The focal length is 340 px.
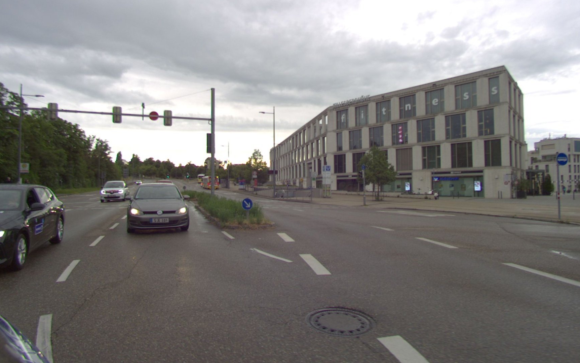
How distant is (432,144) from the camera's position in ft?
161

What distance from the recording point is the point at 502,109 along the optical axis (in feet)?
140

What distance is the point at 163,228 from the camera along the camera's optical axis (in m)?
10.0

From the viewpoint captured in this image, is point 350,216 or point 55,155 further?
point 55,155

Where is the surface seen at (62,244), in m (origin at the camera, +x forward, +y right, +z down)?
(8.53, -5.83, 1.56)

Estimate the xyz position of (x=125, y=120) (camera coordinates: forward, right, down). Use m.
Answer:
(21.12, -10.52, -3.76)

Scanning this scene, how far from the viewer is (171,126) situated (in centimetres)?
2249

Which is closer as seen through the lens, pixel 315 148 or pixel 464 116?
pixel 464 116

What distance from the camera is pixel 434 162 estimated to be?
49622 millimetres

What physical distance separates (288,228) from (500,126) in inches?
1631

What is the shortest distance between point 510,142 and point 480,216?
32652 mm

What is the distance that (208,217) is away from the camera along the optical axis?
15.1m

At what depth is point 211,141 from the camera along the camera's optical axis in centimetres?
2292

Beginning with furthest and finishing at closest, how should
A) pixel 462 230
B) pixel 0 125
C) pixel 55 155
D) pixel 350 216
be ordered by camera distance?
pixel 55 155
pixel 0 125
pixel 350 216
pixel 462 230

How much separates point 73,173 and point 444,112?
63.8 meters

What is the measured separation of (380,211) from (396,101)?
34.4 meters

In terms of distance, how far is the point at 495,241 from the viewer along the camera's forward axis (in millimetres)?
9345

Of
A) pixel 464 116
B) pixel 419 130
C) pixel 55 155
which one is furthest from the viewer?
pixel 55 155

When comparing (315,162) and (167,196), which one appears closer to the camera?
(167,196)

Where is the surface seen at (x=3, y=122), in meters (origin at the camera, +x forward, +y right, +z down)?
(34.80, -30.36, -6.06)

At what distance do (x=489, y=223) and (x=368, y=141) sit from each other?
43.3m

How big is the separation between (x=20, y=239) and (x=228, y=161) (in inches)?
2687

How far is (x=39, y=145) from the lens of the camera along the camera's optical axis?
47.3 meters
